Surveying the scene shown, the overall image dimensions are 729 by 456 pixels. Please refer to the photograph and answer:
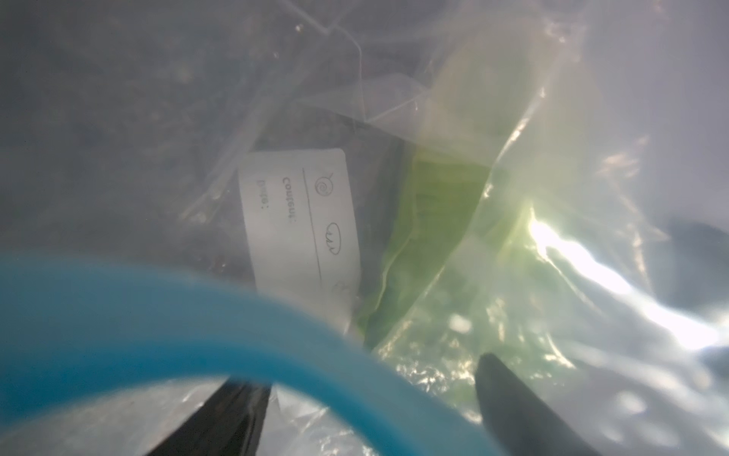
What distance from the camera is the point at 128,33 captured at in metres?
0.08

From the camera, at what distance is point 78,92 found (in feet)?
0.26

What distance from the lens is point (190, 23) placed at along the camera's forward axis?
91 mm

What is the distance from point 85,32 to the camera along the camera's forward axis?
0.08 metres

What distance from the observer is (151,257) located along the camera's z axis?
0.10 metres

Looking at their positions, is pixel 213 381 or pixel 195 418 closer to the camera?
pixel 195 418

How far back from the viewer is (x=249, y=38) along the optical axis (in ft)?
0.34

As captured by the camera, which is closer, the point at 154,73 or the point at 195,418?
the point at 195,418

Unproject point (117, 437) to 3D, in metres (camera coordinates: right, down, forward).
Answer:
(-0.103, 0.082, 0.105)

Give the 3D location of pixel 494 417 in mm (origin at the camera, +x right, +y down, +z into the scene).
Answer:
(40, 57, 80)

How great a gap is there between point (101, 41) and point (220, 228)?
0.07 meters

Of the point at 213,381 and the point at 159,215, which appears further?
the point at 213,381

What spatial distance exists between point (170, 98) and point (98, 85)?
0.72 inches

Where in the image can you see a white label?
(299, 222)

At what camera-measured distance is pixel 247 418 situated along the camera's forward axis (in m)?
0.08

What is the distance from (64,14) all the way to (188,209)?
0.06 m

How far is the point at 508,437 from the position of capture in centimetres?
7.3

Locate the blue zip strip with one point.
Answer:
(157,311)
